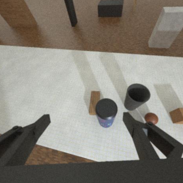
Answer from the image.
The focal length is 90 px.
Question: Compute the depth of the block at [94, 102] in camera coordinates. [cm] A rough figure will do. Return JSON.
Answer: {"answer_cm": 33}

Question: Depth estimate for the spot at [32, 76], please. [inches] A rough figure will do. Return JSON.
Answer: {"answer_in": 19}

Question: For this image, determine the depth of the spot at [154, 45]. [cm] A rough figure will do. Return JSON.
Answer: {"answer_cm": 133}

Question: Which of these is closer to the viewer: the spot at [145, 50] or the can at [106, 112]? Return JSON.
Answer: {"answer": "can at [106, 112]"}

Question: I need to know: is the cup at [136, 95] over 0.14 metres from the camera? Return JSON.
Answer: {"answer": true}

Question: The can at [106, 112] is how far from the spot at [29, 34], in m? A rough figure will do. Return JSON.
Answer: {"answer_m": 2.71}

